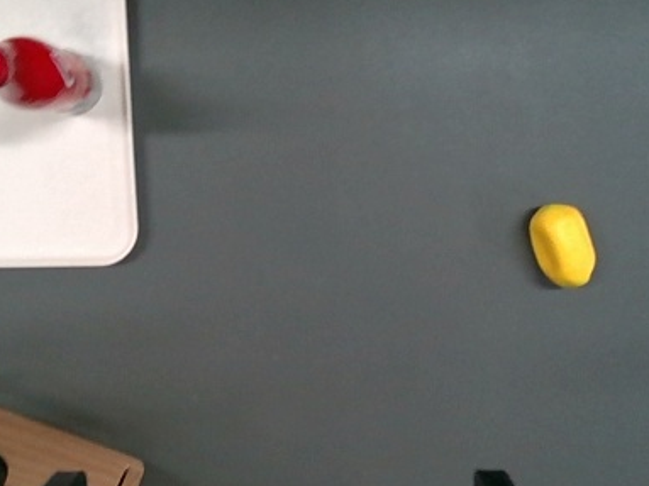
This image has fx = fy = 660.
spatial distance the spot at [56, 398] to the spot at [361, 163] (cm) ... 36.7
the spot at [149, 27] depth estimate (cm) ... 57.0
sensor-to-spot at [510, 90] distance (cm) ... 60.5
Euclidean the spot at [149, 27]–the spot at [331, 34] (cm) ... 15.9
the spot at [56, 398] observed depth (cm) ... 61.8
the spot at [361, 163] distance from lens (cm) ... 60.5
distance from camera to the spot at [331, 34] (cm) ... 58.3
